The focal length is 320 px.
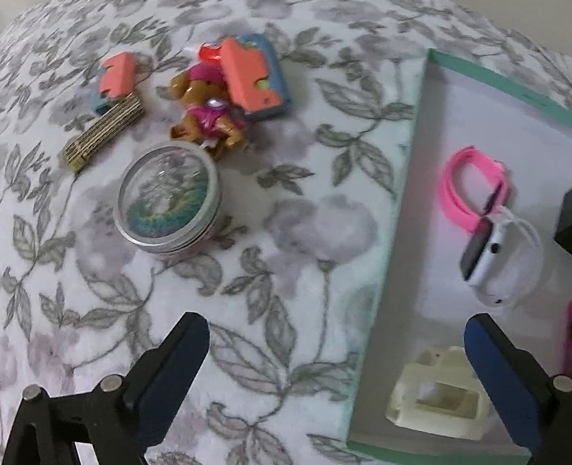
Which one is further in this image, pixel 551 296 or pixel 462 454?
pixel 551 296

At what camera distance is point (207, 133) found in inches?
8.27

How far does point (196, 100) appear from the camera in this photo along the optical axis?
211 millimetres

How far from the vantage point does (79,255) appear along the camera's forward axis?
0.20 metres

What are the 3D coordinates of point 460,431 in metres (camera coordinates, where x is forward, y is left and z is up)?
(0.119, -0.082, -0.100)

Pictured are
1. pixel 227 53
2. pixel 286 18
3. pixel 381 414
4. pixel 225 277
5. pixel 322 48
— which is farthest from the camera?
pixel 286 18

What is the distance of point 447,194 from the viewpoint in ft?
0.60

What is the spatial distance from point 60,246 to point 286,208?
0.18m

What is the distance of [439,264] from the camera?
0.18 meters

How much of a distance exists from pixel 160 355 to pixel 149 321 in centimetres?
11.0

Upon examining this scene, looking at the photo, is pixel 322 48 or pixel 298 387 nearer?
pixel 298 387

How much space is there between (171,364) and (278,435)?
0.348 feet

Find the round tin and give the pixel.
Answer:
(168, 196)

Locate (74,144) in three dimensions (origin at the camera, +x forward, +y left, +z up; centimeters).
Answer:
(21.8, 18.0, 7.1)

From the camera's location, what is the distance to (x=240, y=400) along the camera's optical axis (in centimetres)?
16.3

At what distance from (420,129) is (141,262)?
21.9cm

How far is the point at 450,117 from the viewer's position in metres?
0.22

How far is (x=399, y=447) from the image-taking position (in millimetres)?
145
